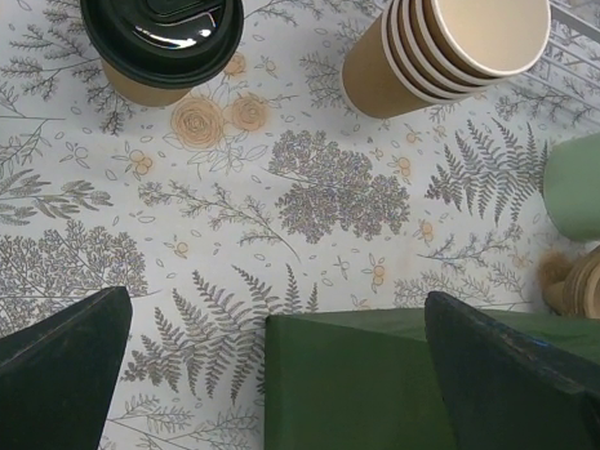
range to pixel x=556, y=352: 0.098 metres
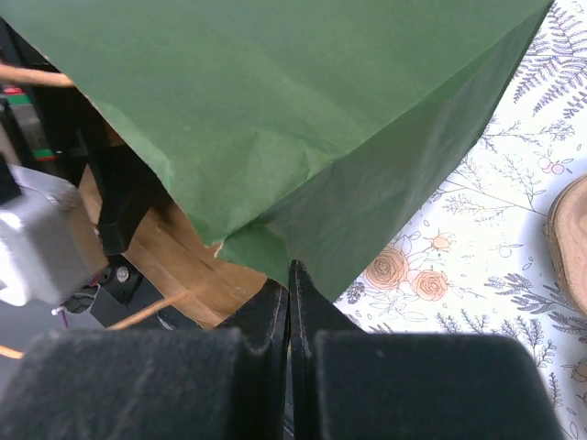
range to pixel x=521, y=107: 0.296 metres
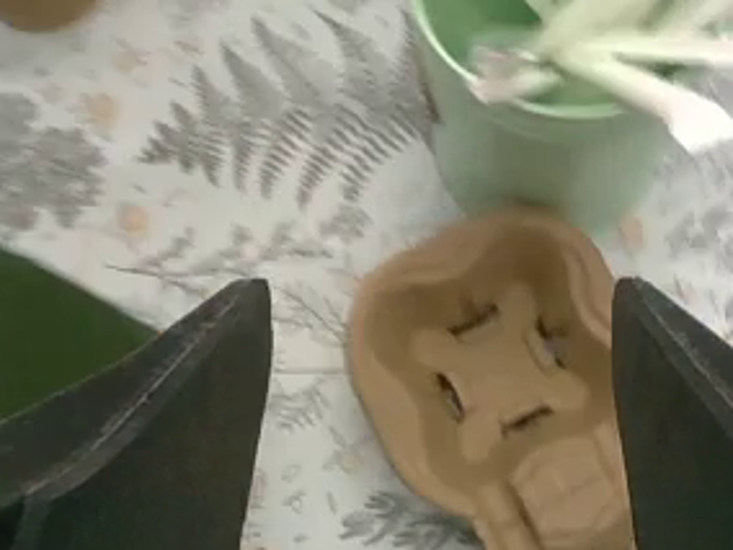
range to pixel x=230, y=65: 0.492 metres
